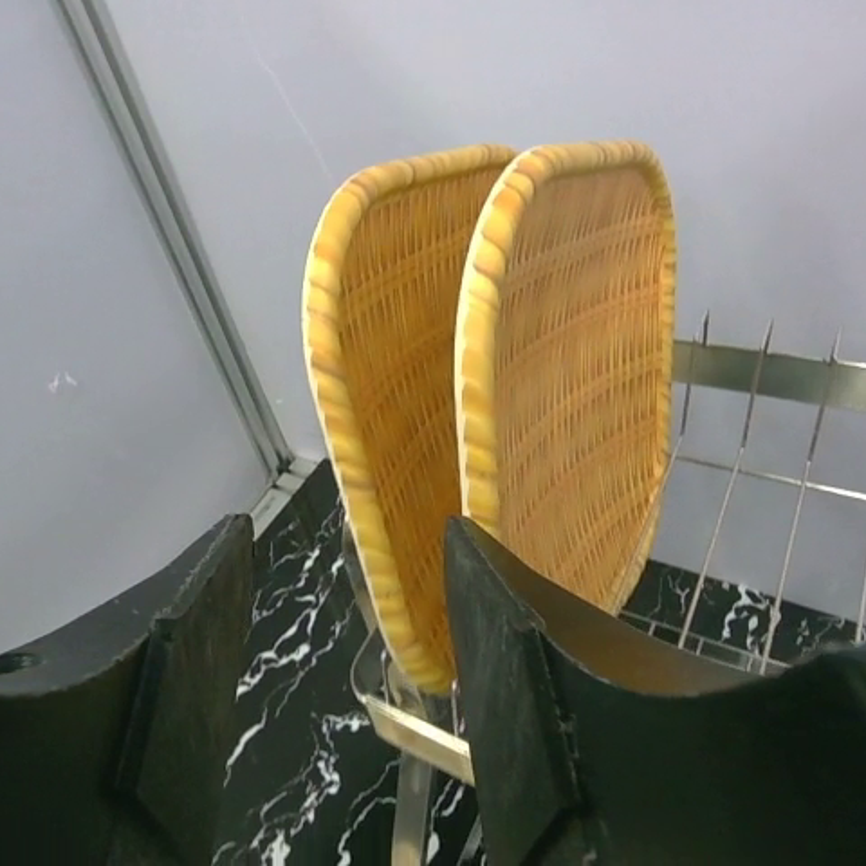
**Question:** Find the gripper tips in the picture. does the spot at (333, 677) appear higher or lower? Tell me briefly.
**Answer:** In the picture, the spot at (333, 677) appears lower than the gripper tips.

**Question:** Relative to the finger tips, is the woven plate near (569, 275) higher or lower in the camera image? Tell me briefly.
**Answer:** The woven plate near (569, 275) is higher in the camera image.

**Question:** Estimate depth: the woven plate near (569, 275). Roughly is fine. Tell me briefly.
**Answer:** The z-distance from the camera to the woven plate near (569, 275) is 242 mm.

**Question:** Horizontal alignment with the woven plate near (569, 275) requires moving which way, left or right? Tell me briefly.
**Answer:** To bring the tool in line with the woven plate near (569, 275), nudge it right.

